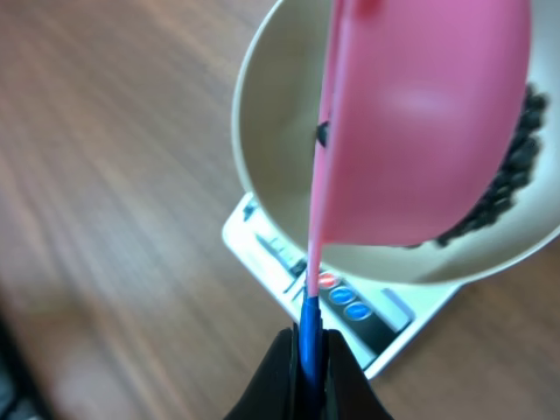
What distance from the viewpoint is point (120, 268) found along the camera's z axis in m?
0.363

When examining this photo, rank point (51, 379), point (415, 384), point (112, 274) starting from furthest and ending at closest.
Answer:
1. point (51, 379)
2. point (112, 274)
3. point (415, 384)

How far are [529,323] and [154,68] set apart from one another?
0.369 metres

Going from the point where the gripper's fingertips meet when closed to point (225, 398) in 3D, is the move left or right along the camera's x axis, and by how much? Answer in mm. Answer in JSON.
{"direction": "left", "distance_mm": 50}

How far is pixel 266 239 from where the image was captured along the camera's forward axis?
0.277 meters

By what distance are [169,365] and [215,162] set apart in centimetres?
17.6

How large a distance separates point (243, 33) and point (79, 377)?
0.351m

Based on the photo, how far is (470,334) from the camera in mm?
226

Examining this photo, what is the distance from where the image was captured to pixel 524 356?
0.696 feet

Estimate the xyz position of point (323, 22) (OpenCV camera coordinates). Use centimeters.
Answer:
(2.4, -10.3, 20.6)

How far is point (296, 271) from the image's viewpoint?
0.264m

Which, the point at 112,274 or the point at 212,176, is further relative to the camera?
the point at 112,274

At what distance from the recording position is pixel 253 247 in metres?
0.282

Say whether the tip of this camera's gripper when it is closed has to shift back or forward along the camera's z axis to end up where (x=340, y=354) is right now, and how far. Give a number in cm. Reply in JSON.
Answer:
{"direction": "back", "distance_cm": 1.8}

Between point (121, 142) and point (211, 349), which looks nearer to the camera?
point (211, 349)

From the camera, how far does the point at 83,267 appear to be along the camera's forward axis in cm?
38.5

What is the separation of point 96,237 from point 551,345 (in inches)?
15.02

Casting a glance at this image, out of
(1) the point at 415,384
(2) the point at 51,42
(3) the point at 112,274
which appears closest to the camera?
(1) the point at 415,384

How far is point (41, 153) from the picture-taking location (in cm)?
43.3

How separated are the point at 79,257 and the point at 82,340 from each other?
7.9 cm

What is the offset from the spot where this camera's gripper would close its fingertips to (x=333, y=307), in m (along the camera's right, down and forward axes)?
(0.028, 0.030, 0.155)

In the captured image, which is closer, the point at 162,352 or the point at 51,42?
the point at 162,352

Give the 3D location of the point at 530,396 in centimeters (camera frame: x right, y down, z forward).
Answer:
(14.7, 11.0, 20.9)

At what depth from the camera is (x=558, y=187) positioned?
6.16 inches

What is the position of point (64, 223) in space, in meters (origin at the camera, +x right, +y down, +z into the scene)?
(-0.219, 0.014, 0.404)

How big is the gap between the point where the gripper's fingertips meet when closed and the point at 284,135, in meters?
0.150
